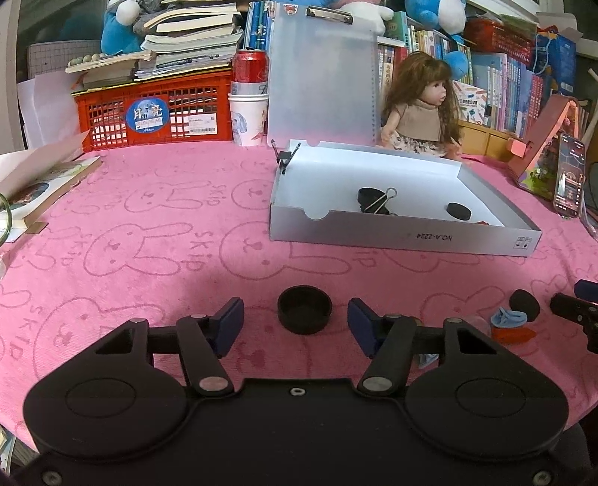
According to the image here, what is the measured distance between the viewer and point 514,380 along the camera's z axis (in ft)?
0.158

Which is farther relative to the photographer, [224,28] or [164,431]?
[224,28]

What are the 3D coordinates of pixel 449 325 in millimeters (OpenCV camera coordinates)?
(53, 32, 84)

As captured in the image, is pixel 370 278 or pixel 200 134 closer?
pixel 370 278

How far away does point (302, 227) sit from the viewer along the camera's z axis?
231mm

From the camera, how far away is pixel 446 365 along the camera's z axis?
6.2 cm

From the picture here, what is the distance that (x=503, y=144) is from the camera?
0.567 metres

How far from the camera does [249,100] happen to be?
1.445 ft

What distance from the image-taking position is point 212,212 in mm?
275

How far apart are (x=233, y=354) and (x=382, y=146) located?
46.5 cm

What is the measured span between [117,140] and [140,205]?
359 millimetres

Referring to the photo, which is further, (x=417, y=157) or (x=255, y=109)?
(x=255, y=109)

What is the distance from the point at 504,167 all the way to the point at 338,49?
50.2 cm

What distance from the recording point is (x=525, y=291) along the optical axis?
0.184 metres

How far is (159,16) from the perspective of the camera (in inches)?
14.18

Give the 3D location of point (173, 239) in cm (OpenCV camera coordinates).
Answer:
(-11.1, 0.4, 23.4)

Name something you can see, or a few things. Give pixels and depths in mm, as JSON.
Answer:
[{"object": "black round cap", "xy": [305, 309], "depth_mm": 170}, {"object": "red crate", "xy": [153, 108], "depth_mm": 481}, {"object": "black binder clip", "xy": [375, 200], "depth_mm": 290}, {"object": "white shallow box", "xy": [404, 237], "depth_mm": 231}, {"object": "cup", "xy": [248, 97], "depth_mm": 437}]

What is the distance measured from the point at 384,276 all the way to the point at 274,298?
0.288 ft
